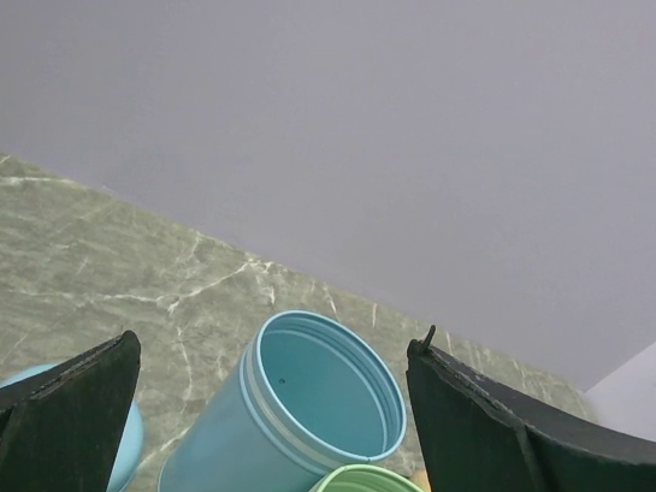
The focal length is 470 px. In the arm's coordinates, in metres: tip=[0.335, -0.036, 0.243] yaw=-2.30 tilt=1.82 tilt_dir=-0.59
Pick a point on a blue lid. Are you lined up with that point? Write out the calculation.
Blue lid: pixel (131, 442)
Going straight down, the gripper lands: below the image
Gap right in the image ≈ -0.006 m
Gap up in the image ≈ 0.100 m
Image right, in the arm's axes = (cos(yaw), sin(yaw)) = (cos(-2.30), sin(-2.30)) = (-0.666, -0.746)
Image up, in the arm's axes = (-sin(yaw), cos(yaw)) = (0.746, -0.666)
Move = gap right × image right + gap up × image up = -0.006 × (-0.666, -0.746) + 0.100 × (0.746, -0.666) = (0.079, -0.062) m
Target = tip + move = (0.335, -0.036) + (0.079, -0.062) = (0.414, -0.098) m
Distance to move = √(0.079² + (-0.062)²) = 0.100 m
Lined up (within 0.02 m)? 0.100 ≥ 0.02, so no
